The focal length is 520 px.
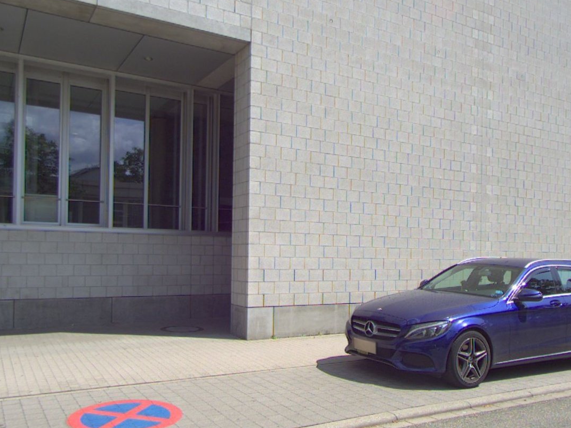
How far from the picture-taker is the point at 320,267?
939 cm

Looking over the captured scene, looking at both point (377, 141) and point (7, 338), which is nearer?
point (7, 338)

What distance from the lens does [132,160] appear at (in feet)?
61.2

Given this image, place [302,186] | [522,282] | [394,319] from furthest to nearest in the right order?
[302,186] → [522,282] → [394,319]

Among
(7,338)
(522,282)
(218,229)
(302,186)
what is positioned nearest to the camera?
(522,282)

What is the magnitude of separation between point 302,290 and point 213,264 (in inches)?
107

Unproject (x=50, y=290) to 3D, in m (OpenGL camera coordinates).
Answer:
(-4.28, -1.35, -9.44)

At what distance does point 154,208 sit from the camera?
13538mm

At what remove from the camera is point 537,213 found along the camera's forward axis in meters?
12.6

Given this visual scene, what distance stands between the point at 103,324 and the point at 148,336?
166 cm

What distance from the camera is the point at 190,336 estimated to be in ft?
26.6

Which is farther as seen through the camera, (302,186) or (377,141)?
(377,141)

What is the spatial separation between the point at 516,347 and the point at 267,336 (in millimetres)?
3723

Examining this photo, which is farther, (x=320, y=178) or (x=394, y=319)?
(x=320, y=178)

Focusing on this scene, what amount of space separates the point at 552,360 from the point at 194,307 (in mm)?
6671

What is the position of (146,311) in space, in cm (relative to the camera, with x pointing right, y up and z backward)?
(-276, -188, -1033)

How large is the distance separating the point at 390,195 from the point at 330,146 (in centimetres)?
165

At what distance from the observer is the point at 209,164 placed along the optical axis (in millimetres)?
11270

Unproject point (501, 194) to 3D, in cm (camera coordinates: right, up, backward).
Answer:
(489, 42, -1201)

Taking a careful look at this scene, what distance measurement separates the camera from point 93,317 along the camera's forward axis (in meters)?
9.64

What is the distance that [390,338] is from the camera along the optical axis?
6.08m

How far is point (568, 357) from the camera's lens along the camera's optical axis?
7.51 metres

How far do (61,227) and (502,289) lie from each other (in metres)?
7.51
